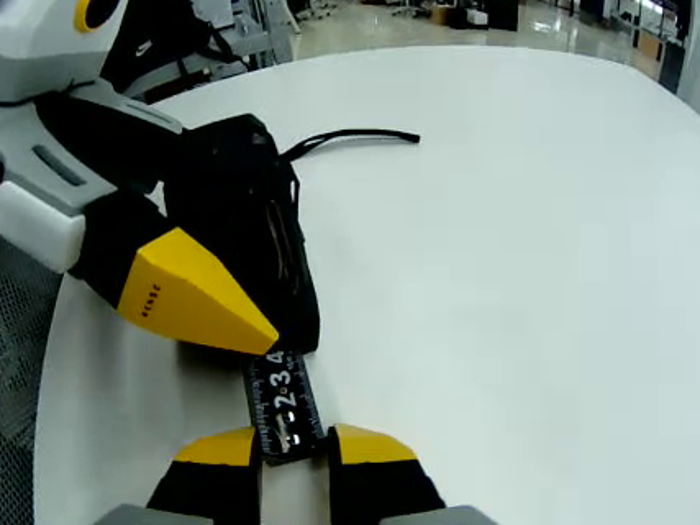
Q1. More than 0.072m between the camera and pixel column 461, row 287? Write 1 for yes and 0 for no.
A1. 1

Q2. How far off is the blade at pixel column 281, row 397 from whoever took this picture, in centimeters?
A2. 11.8

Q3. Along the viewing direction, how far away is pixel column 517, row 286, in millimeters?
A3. 168

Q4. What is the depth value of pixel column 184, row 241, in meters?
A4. 0.095

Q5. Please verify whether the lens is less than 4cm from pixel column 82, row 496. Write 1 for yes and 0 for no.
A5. 0

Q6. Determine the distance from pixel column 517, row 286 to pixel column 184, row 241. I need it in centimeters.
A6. 15.7

